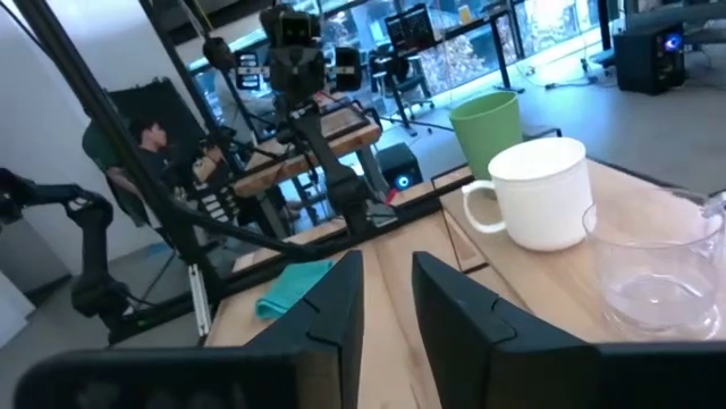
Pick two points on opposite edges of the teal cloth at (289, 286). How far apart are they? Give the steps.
True size ≈ 15.9 cm
Edge pixels: (259, 317), (315, 261)
Apparent size = √((315 − 259)² + (317 − 261)²) = 79 px
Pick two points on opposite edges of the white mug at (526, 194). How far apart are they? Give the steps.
True size ≈ 10.7 cm
Edge pixels: (519, 145), (534, 248)
Apparent size = √((534 − 519)² + (248 − 145)²) = 104 px
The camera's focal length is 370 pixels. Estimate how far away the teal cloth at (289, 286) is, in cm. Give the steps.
Distance from the camera = focal length × true size ÷ apparent size = 370 × 15.9 ÷ 79 = 74.5 cm
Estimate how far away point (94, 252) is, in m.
0.799
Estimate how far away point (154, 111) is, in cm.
309.7
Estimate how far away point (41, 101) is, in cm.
330.1
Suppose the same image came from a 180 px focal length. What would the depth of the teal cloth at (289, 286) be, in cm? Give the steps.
Distance from the camera = focal length × true size ÷ apparent size = 180 × 15.9 ÷ 79 = 36.2 cm
